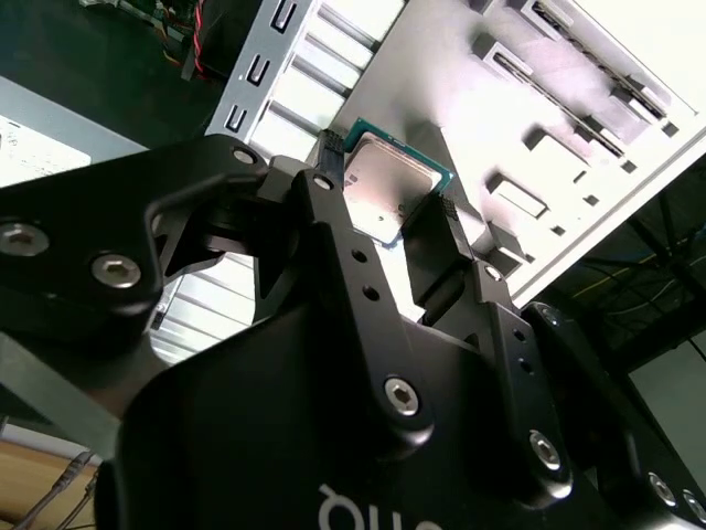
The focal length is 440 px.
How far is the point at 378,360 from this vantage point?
7.1 cm

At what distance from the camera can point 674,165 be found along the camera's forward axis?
0.378 m

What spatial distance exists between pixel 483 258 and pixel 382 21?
233 millimetres

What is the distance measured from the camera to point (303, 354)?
0.246ft

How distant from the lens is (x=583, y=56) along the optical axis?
318 millimetres

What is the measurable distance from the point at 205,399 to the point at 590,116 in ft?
1.239

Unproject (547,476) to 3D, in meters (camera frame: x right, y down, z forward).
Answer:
(0.032, 0.034, 0.069)

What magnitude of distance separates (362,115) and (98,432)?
321 millimetres

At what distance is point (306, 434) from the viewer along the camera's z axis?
0.064 meters

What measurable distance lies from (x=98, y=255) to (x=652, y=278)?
1.808m

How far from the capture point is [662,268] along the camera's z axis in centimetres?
148.5

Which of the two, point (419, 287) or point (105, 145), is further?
point (105, 145)

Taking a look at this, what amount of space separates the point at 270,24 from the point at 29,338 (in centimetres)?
13.8

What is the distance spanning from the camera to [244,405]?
6.2 centimetres

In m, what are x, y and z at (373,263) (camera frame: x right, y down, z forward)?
(0.005, 0.000, 0.095)

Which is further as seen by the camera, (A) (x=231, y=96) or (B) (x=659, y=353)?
(B) (x=659, y=353)

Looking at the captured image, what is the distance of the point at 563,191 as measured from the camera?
0.386 metres

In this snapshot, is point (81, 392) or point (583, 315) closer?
point (81, 392)

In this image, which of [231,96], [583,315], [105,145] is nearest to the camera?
[231,96]

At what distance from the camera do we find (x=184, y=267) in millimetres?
103

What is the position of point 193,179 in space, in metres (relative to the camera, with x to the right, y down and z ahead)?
(-0.033, -0.018, 0.093)

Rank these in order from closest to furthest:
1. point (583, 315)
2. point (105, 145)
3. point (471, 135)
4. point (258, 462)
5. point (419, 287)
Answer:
point (258, 462) < point (419, 287) < point (105, 145) < point (471, 135) < point (583, 315)

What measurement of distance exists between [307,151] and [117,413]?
331 mm
